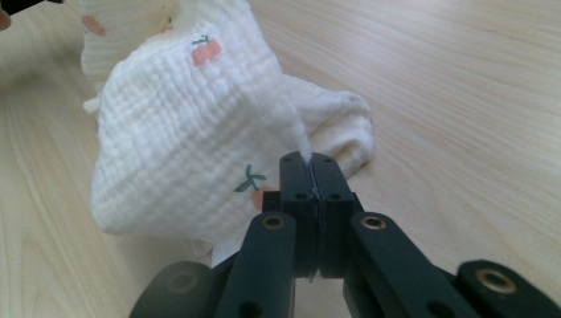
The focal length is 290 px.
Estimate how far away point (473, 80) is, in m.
0.191
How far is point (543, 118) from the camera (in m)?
0.166
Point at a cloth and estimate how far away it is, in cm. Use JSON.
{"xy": [205, 113], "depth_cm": 10.1}
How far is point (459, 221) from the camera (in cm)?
13.9
